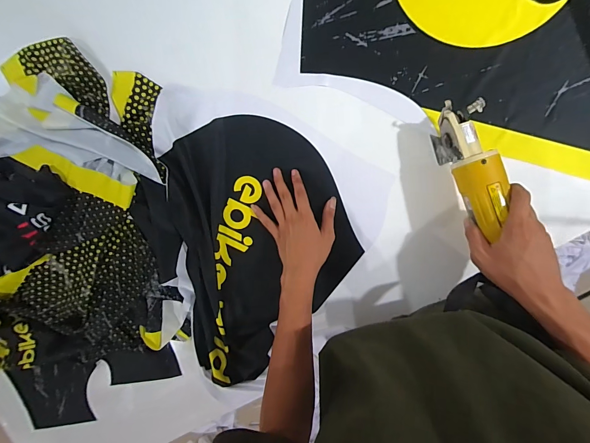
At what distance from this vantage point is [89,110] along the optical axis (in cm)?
55.6

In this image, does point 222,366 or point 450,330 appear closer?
point 450,330

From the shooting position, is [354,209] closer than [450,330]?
No

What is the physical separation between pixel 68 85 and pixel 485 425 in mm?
745

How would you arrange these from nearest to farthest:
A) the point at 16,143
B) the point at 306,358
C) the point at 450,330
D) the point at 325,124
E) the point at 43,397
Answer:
the point at 450,330 → the point at 306,358 → the point at 325,124 → the point at 16,143 → the point at 43,397

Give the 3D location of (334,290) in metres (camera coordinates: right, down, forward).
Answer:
(0.070, 0.121, 0.564)

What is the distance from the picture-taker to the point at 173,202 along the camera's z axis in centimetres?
55.7

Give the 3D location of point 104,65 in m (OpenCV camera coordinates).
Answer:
(-0.336, -0.274, 0.562)

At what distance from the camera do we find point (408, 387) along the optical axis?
0.940 feet

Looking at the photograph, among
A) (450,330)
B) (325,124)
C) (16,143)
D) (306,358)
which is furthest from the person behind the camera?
(16,143)

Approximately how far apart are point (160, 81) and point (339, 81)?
307 millimetres

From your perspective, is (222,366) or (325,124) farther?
(222,366)

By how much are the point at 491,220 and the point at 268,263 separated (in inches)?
13.67

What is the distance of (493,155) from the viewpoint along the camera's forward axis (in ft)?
1.402

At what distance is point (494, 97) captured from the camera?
1.602 feet

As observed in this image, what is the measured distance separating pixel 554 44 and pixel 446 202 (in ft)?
0.880

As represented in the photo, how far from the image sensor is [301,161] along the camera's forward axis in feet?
1.758

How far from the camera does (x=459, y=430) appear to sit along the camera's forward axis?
241 millimetres

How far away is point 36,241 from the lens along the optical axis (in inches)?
21.25

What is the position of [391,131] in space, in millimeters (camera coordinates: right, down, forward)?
(155, -145, 515)

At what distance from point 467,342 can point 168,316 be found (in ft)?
1.622

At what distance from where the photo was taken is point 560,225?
1.661 ft

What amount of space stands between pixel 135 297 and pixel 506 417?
56.2 centimetres
